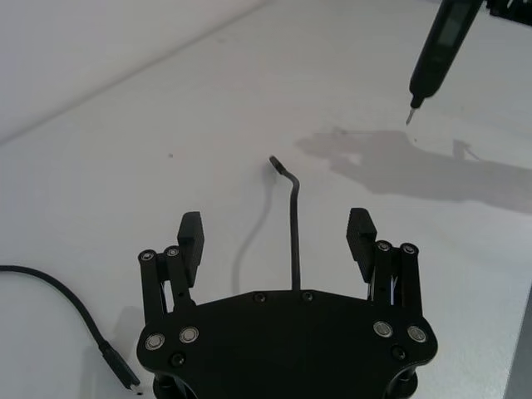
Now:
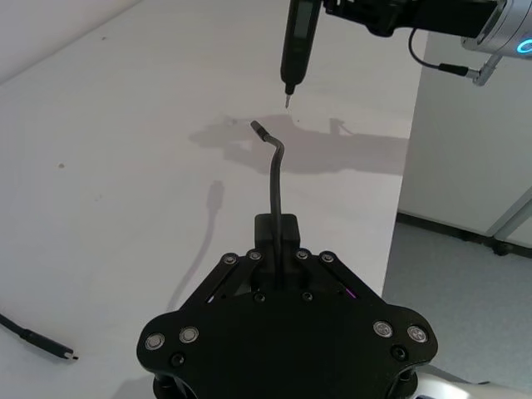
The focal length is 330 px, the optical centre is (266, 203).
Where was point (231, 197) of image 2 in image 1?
[334, 213]
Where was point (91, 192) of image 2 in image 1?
[193, 187]
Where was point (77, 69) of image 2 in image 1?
[195, 69]
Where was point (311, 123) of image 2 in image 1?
[430, 143]
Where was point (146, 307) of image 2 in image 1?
hidden
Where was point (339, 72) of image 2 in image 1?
[467, 90]
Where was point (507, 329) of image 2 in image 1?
out of view
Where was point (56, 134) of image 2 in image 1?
[169, 127]
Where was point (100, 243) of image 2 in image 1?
hidden
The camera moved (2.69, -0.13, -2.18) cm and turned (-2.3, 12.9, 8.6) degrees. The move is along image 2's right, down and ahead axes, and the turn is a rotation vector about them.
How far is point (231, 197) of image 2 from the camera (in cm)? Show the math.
Match in image 1: (334, 213)
Lens distortion: small
Corrected for the turn = (334, 213) rotated by (2.3, -12.9, -8.6) degrees = (259, 195)
Disparity in x = 259 − 231 = 28 px
Pixels from centre = 259 − 266 = -7 px
Depth = (focal length × move right − pixels from centre × move ahead) ÷ disparity = (330 × 2.69 − (-7) × (-2.18)) ÷ 28 = (887.7 − 15.26) ÷ 28 = 872.44 ÷ 28 = 31.2 cm
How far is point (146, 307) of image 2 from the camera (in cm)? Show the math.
Match in image 1: hidden, so can't triangulate
Depth by eye ≈ 24.6 cm
